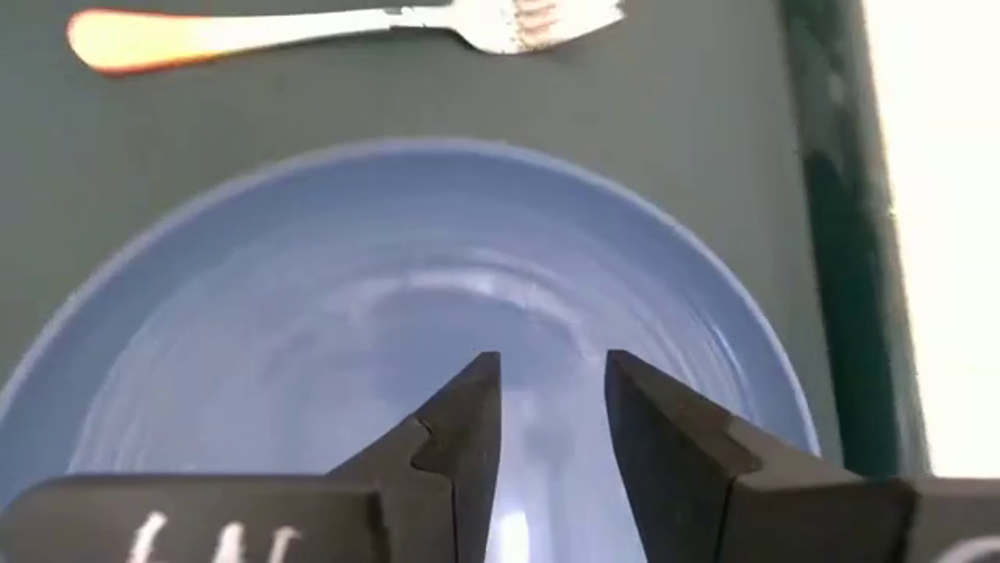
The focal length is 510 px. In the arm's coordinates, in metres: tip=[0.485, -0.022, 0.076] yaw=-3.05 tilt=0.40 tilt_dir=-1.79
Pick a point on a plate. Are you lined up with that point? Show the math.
Plate: at (275, 322)
Spot straight below the gripper: (512, 343)
Gap right in the picture ≈ -0.074 m
Gap up in the picture ≈ 0.008 m
Picture right, in the arm's axes = (cos(yaw), sin(yaw)) = (cos(-3.05), sin(-3.05)) = (-0.996, -0.091)
Picture up, in the arm's axes = (-sin(yaw), cos(yaw)) = (0.091, -0.996)
Move = gap right × picture right + gap up × picture up = -0.074 × (-0.996, -0.091) + 0.008 × (0.091, -0.996) = (0.074, -0.001) m
New position = tip + move = (0.485, -0.022) + (0.074, -0.001) = (0.559, -0.023) m
Length of the move = √(0.074² + (-0.001)²) = 0.074 m
Lined up (within 0.02 m)? 0.074 ≥ 0.02, so no
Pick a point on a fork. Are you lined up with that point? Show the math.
Fork: at (127, 41)
Spot straight below the gripper: (512, 343)
Gap right in the picture ≈ -0.121 m
Gap up in the picture ≈ 0.095 m
Picture right, in the arm's axes = (cos(yaw), sin(yaw)) = (cos(-3.05), sin(-3.05)) = (-0.996, -0.091)
Picture up, in the arm's axes = (-sin(yaw), cos(yaw)) = (0.091, -0.996)
Move = gap right × picture right + gap up × picture up = -0.121 × (-0.996, -0.091) + 0.095 × (0.091, -0.996) = (0.129, -0.084) m
New position = tip + move = (0.485, -0.022) + (0.129, -0.084) = (0.614, -0.106) m
Length of the move = √(0.129² + (-0.084)²) = 0.154 m
Lined up (within 0.02 m)? 0.154 ≥ 0.02, so no
